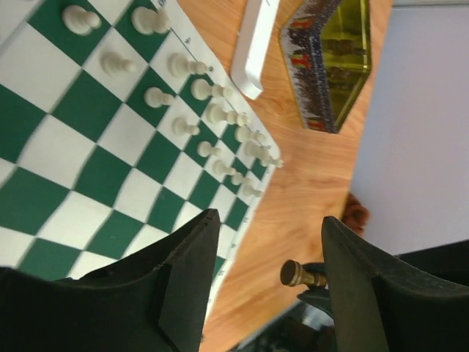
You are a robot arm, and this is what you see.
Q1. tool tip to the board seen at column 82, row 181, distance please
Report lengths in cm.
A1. about 15.4 cm

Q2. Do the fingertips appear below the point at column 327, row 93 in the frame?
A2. yes

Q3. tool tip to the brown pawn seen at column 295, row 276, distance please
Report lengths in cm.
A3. about 7.5 cm

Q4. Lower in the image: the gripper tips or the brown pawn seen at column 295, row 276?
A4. the brown pawn seen at column 295, row 276

